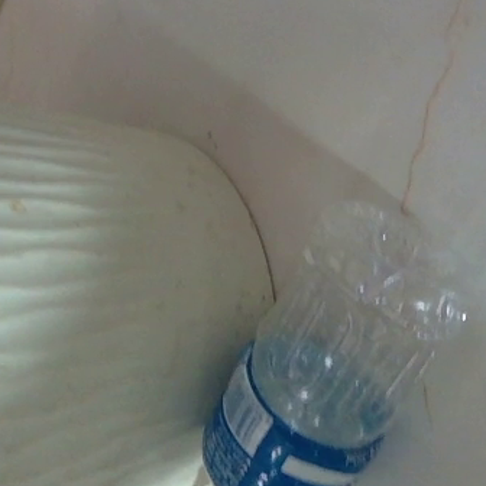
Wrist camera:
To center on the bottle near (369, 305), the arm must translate right.
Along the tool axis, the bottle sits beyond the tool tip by seven centimetres.
